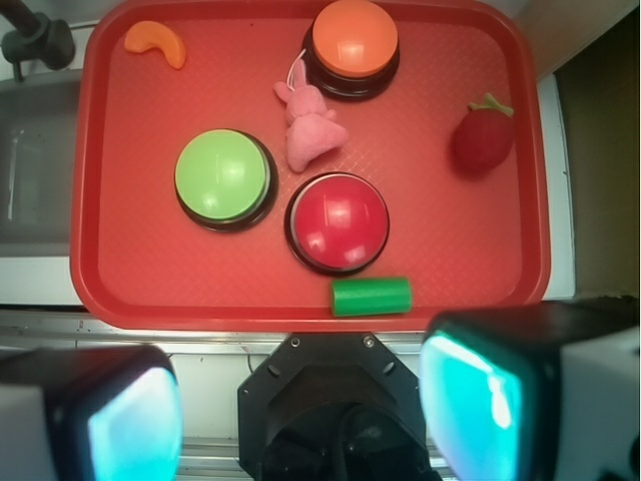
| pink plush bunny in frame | Y |
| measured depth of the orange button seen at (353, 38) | 25.9 cm |
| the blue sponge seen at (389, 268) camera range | blue sponge not found |
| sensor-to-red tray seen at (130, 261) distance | 27.8 cm |
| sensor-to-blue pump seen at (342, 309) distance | blue pump not found |
